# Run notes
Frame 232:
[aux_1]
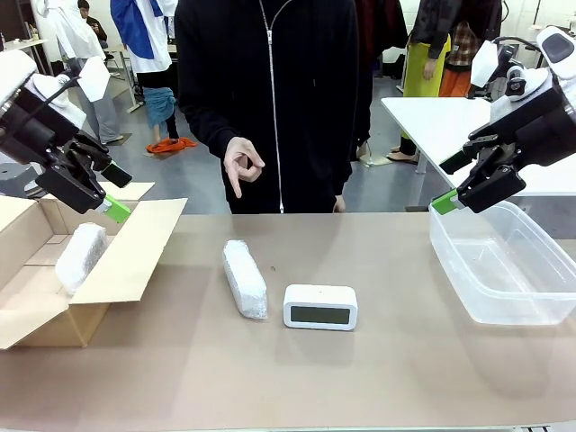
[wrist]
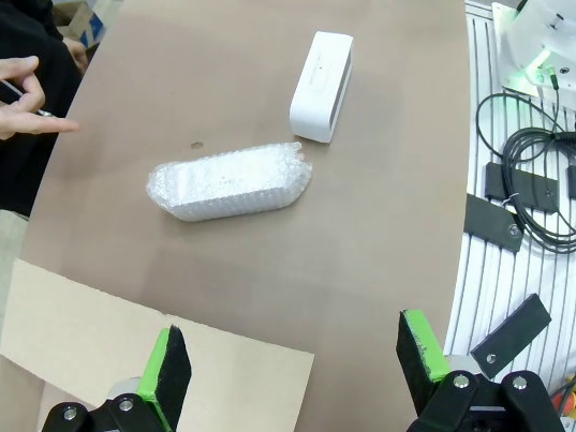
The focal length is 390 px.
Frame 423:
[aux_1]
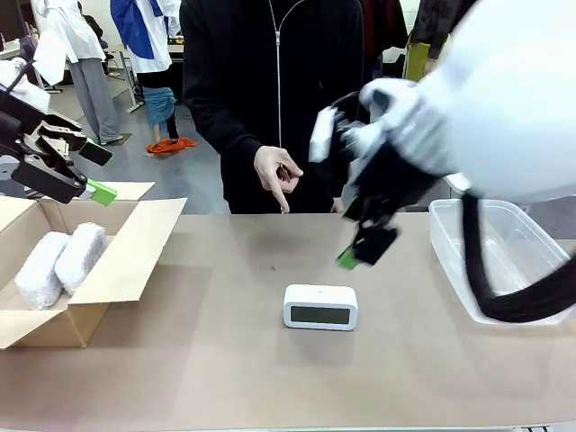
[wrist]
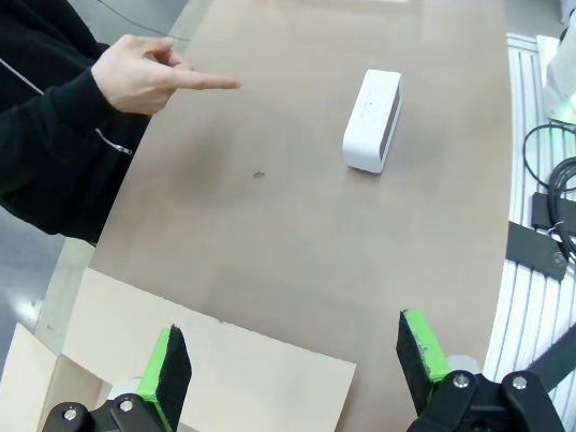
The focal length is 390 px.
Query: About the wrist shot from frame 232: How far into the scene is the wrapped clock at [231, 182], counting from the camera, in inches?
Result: 15.9 in
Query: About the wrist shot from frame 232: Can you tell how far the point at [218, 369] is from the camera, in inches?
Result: 12.7 in
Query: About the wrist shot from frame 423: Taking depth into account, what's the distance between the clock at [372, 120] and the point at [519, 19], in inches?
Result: 71.1 in
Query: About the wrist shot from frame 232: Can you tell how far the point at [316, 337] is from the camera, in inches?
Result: 17.0 in
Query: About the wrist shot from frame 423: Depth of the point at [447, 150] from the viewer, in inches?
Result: 20.1 in
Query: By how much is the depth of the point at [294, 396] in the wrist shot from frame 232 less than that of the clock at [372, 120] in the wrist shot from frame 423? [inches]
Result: 6.2 in
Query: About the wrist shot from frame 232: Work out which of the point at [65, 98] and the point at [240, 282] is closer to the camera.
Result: the point at [240, 282]
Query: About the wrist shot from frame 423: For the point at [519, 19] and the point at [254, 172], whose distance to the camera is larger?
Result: the point at [519, 19]
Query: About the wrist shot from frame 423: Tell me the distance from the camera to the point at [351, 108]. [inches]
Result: 22.4 in
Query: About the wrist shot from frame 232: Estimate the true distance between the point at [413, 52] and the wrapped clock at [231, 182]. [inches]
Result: 13.2 in
